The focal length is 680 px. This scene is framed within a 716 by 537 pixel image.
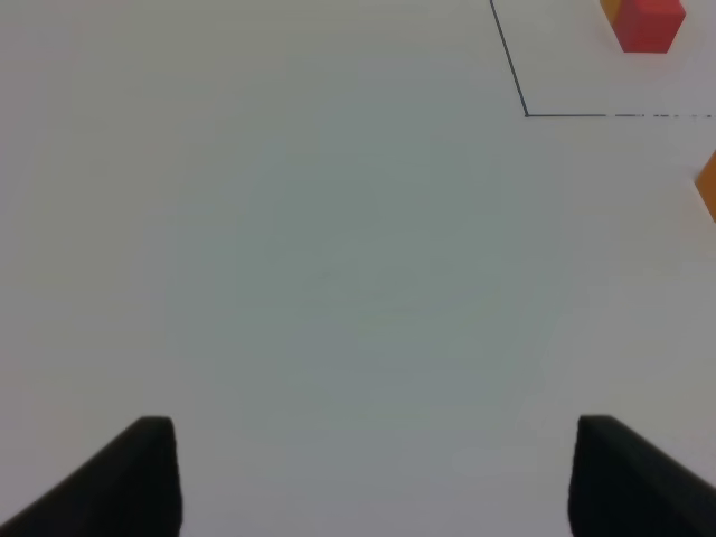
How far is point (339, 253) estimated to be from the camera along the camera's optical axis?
438 millimetres

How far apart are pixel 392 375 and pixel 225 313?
0.105 metres

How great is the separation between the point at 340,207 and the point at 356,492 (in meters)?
0.198

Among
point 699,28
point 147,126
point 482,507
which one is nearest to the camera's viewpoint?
point 482,507

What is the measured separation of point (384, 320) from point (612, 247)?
0.171 metres

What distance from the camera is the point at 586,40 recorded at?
0.617 metres

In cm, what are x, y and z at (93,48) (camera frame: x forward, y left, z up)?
(55.1, 21.8, 18.0)

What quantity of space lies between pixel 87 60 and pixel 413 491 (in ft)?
1.372

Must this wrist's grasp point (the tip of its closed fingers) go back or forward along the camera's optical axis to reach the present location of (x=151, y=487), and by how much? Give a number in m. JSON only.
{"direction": "back", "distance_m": 0.018}

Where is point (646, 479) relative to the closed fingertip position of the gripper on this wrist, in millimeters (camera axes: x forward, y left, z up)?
(-24, -38, 0)

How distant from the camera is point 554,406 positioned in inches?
15.03

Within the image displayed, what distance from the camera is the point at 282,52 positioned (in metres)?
0.569

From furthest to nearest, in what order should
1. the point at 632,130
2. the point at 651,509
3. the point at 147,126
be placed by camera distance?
the point at 632,130 → the point at 147,126 → the point at 651,509

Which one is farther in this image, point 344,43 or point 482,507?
point 344,43

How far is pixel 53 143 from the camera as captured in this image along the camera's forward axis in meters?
0.479

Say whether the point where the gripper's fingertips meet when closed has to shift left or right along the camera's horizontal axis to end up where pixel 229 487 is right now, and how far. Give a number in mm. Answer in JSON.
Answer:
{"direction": "left", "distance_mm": 26}

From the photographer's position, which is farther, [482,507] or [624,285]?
[624,285]

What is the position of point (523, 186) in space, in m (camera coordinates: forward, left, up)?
(0.493, -0.115, 0.063)

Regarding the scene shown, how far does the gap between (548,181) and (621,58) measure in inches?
7.32

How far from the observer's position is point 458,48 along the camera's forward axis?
0.595m

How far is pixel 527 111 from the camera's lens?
54.7cm

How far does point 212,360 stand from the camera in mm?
381

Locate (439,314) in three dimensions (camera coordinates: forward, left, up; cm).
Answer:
(41.5, -4.6, -2.6)

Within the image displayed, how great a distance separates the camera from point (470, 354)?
1.307 feet

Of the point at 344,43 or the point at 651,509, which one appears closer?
the point at 651,509

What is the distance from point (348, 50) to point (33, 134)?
0.842ft

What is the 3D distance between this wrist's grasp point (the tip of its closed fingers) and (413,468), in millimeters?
240
